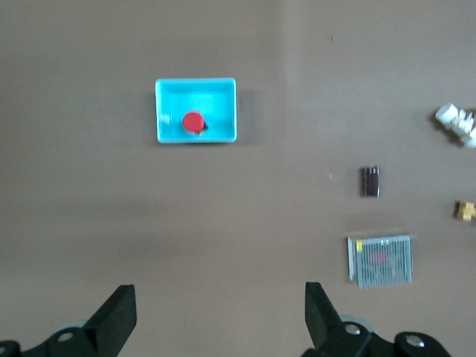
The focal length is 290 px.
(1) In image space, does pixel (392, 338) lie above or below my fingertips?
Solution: below
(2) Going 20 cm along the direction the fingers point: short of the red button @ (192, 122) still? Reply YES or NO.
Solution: YES
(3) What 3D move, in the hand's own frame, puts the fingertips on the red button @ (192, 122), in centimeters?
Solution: 7.6 cm left, 13.7 cm up, 36.1 cm forward
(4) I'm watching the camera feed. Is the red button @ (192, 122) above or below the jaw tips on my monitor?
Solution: above
